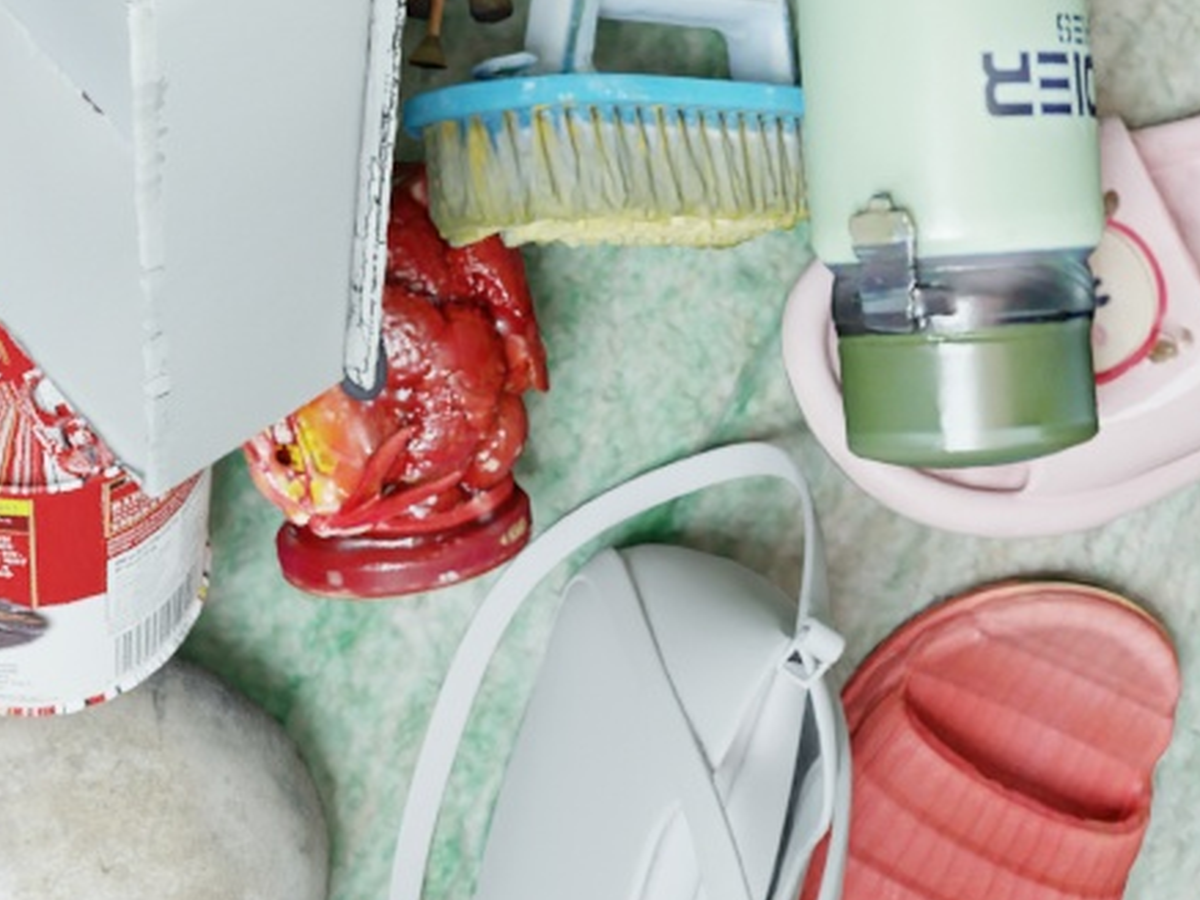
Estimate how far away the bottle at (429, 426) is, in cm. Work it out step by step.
Edge pixels: (401, 169), (401, 597)
Physical size: about 11.3 cm
Size in the image = 597 - 169 = 428 px
Focal length: about 2520 px
Depth = focal length * physical size / size in the image = 2520 * 11.3 / 428 = 66.5 cm
